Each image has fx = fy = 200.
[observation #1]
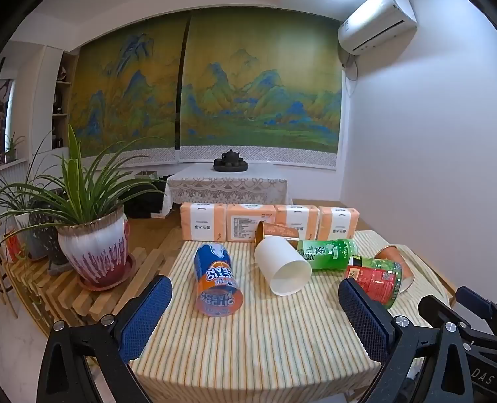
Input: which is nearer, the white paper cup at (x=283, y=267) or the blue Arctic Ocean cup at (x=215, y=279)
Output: The blue Arctic Ocean cup
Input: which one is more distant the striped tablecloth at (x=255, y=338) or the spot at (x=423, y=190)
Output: The spot at (x=423, y=190)
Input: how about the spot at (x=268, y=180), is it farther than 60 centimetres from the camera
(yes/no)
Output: Yes
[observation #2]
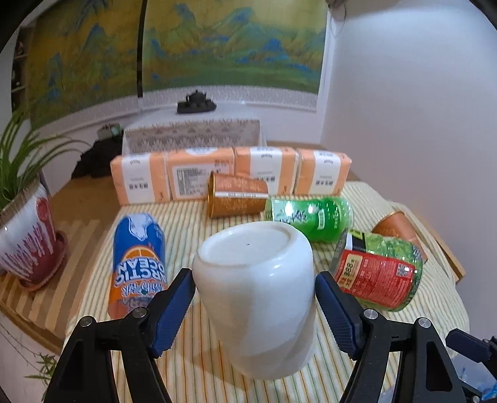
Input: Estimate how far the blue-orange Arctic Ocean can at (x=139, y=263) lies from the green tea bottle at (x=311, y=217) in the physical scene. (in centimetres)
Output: 20.6 centimetres
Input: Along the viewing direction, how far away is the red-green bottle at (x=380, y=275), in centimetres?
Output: 15.6 centimetres
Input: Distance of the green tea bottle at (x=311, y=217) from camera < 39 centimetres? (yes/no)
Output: Yes
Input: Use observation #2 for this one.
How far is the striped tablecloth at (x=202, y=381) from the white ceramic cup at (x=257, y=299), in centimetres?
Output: 13.4 centimetres
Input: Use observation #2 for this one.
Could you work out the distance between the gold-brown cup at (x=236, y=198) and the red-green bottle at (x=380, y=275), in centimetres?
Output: 21.2 centimetres
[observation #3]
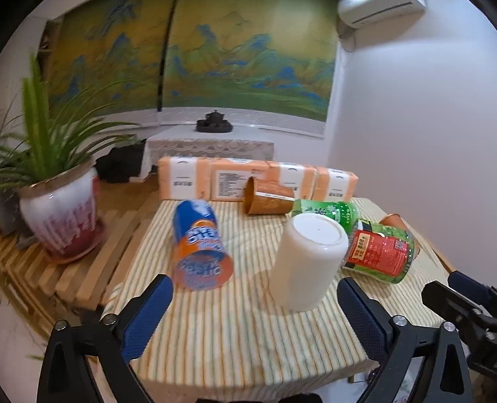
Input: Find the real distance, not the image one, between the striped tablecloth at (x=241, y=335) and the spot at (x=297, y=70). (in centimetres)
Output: 188.2 centimetres
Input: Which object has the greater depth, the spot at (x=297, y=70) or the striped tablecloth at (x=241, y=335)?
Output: The spot at (x=297, y=70)
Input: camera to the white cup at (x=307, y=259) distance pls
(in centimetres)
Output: 17.8 centimetres
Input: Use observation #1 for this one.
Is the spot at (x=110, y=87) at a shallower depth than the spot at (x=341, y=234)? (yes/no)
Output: No
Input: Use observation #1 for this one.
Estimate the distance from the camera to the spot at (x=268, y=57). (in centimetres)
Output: 150.6 centimetres
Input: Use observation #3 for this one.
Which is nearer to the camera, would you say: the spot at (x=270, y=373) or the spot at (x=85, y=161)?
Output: The spot at (x=270, y=373)
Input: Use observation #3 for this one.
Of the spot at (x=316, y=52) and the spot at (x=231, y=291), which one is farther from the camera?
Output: The spot at (x=316, y=52)
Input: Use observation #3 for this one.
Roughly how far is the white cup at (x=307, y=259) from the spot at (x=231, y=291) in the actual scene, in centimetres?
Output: 10.7 centimetres
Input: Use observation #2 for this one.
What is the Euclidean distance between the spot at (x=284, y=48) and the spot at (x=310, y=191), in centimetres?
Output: 153.6 centimetres
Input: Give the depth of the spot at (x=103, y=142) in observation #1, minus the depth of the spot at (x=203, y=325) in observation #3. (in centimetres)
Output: 149.5 centimetres
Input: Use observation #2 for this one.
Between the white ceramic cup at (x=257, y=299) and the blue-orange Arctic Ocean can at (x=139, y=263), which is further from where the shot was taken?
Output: The blue-orange Arctic Ocean can
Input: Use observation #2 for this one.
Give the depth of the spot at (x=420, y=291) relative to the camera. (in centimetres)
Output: 19.8 centimetres
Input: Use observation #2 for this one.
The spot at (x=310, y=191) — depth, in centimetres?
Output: 38.8 centimetres
